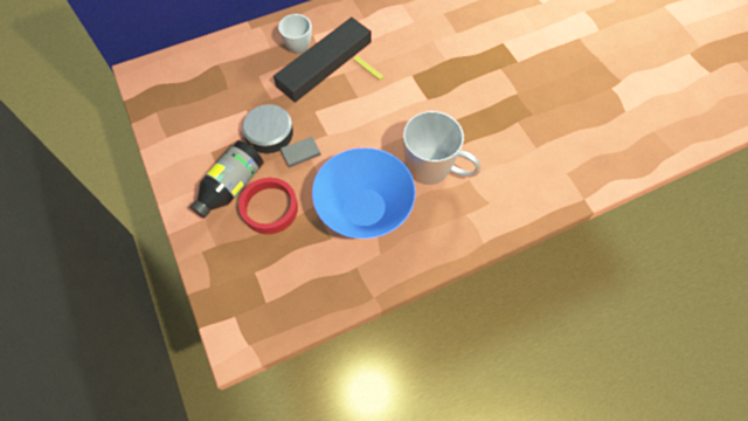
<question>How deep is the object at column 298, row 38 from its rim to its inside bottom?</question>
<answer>5.1 centimeters</answer>
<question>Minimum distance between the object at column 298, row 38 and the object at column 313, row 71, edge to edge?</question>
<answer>1.4 centimeters</answer>
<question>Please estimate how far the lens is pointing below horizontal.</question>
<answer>64 deg</answer>
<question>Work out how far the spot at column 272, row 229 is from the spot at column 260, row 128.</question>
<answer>18.5 centimeters</answer>
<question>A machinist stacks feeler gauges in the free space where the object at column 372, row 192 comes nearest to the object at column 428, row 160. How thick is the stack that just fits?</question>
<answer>1.2 centimeters</answer>
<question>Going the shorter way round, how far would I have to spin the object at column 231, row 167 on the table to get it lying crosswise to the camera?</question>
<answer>57 deg</answer>
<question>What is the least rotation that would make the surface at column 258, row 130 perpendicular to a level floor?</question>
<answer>90 deg</answer>
